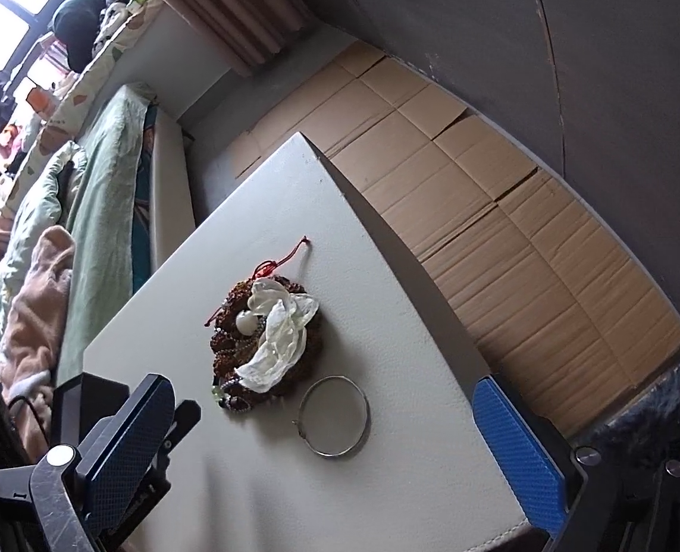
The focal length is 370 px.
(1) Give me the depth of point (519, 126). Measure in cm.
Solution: It's roughly 64.2 centimetres from the lens.
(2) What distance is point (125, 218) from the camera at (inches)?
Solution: 29.7 inches from the camera.
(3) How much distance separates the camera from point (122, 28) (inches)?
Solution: Roughly 44.3 inches from the viewpoint.
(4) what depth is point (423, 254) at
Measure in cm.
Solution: 71.8 centimetres from the camera.
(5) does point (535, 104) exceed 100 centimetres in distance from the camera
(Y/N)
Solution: N
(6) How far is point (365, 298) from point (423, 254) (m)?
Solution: Estimated: 0.516 metres.
